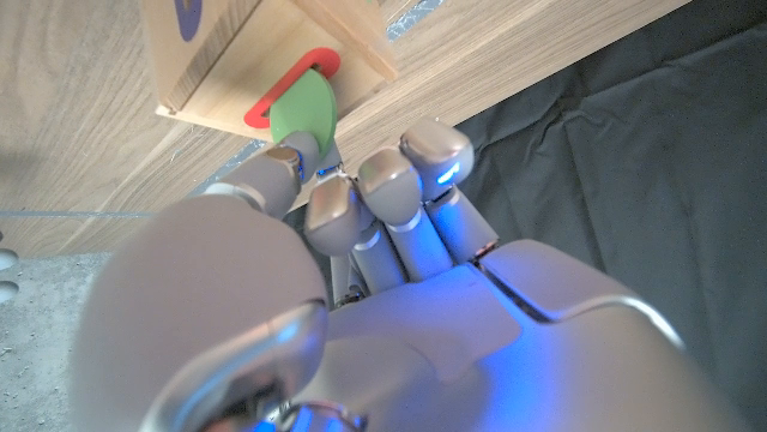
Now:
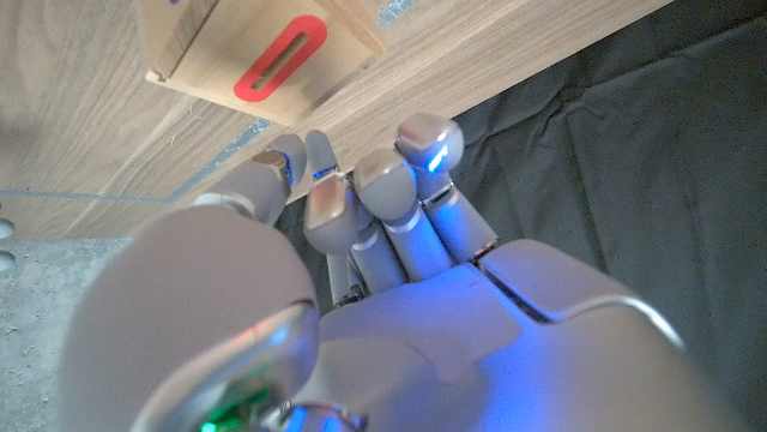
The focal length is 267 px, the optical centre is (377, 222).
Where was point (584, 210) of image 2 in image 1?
[583, 218]
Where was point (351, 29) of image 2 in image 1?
[364, 59]
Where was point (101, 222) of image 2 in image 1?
[97, 238]
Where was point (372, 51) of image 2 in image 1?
[383, 76]
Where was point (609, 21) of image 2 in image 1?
[605, 32]
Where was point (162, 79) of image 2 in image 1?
[172, 112]
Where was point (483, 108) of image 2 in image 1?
[482, 118]
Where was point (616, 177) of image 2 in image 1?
[614, 185]
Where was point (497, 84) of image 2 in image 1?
[496, 94]
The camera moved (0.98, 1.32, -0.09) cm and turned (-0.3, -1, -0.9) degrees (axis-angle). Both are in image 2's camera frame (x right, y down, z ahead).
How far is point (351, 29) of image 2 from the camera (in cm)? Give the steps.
In image 1: (364, 59)
Lens distortion: small, but non-square pixels can throw off triangulation
Depth ≈ 13.4 cm
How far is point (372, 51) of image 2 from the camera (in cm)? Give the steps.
In image 1: (383, 76)
Lens distortion: small, but non-square pixels can throw off triangulation
Depth ≈ 15.1 cm
